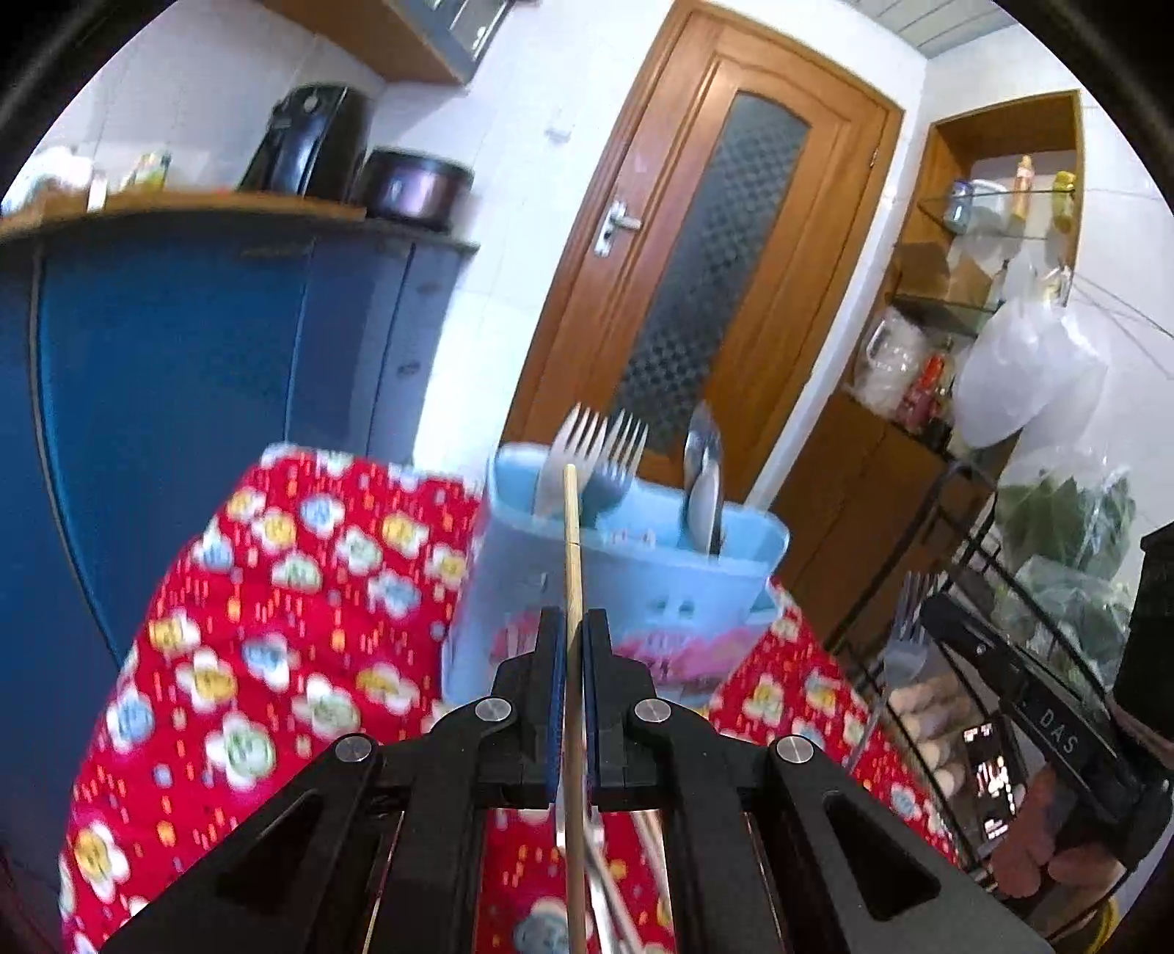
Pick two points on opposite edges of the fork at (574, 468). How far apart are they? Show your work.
True span: about 2.6 cm
Opposite edges: (547, 455), (590, 476)
Apparent span = sqrt((590 - 547)^2 + (476 - 455)^2) = 48 px
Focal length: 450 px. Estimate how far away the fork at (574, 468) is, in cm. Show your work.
Depth = focal length * true span / apparent span = 450 * 2.6 / 48 = 24.4 cm
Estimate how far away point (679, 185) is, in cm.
108.8
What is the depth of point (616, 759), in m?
0.064
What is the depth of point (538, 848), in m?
0.178
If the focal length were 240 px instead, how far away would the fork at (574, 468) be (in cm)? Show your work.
Depth = focal length * true span / apparent span = 240 * 2.6 / 48 = 13.0 cm
